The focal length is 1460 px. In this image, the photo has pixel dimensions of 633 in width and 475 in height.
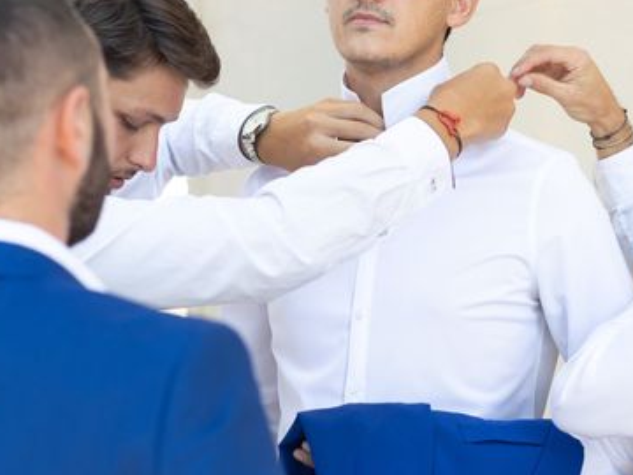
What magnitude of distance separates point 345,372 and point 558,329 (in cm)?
37

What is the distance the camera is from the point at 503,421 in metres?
2.35

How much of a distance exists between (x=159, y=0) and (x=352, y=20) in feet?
1.32

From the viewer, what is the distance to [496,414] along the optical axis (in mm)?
2472

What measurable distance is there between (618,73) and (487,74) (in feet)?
5.40

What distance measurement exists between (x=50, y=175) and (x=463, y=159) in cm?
129

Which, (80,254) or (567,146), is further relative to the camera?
(567,146)

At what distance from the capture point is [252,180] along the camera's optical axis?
2.80 metres

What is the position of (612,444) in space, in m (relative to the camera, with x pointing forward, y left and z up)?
(2.42, -0.49, -0.34)

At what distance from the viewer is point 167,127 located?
2.97 meters

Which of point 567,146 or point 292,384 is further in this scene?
point 567,146

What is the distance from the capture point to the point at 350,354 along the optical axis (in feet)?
8.35

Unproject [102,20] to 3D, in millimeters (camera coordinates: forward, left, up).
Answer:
(2374, 351, 356)

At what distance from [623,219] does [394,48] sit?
0.51 m

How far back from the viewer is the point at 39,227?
1.41 m

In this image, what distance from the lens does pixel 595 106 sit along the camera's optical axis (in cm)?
252

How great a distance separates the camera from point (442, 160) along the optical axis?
2.25 m

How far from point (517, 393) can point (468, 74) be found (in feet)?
1.80

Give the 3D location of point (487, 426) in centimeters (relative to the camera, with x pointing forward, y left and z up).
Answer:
(229, -27, -29)

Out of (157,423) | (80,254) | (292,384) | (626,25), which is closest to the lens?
(157,423)

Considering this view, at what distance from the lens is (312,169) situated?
7.14ft

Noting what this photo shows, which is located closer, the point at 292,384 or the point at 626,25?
the point at 292,384

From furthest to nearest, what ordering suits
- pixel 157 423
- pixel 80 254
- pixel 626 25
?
pixel 626 25 → pixel 80 254 → pixel 157 423
